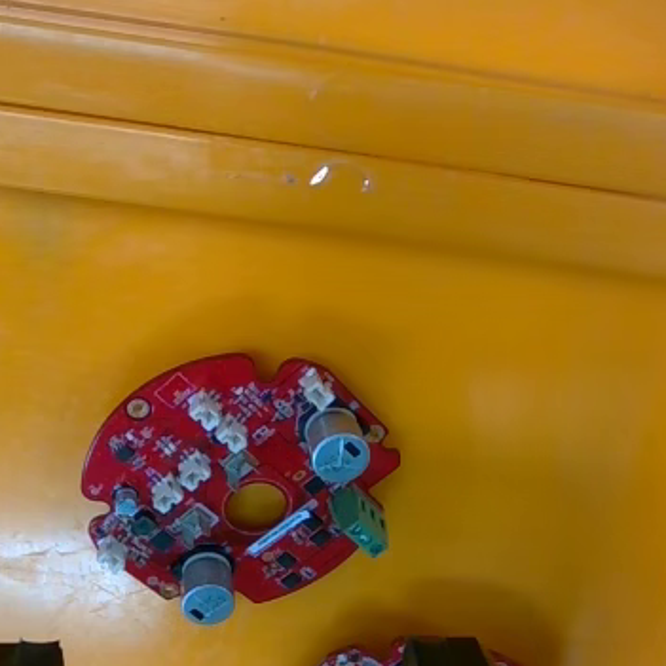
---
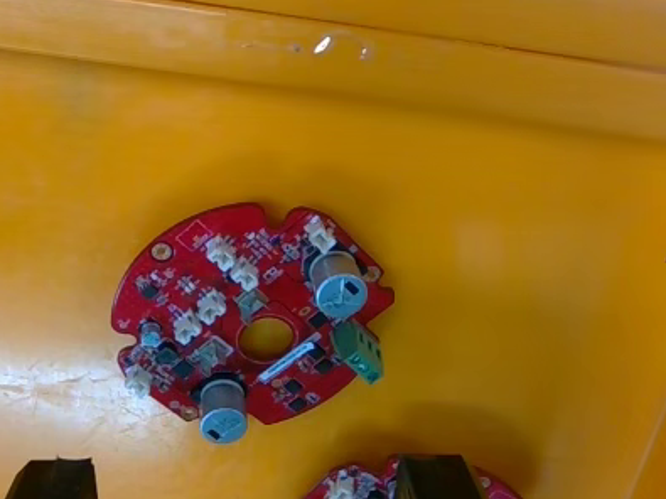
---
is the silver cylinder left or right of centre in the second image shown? left
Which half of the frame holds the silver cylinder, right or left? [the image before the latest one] left
